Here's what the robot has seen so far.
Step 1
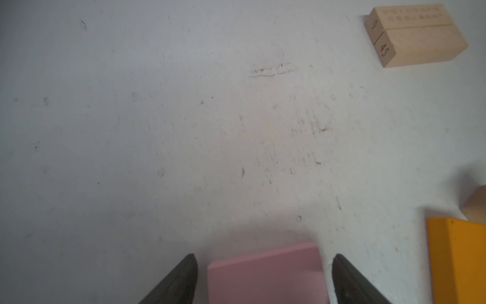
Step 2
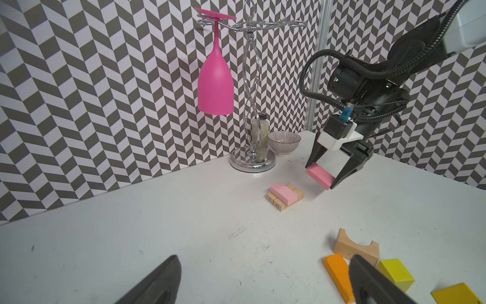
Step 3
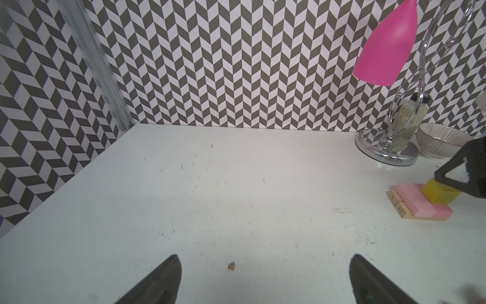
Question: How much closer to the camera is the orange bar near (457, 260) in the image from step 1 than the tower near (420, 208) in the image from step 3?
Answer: 7.3 inches

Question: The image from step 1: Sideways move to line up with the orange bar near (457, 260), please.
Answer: 4.5 inches to the right

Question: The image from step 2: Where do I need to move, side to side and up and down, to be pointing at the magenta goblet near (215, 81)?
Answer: 3.6 inches to the left and 3.0 inches up

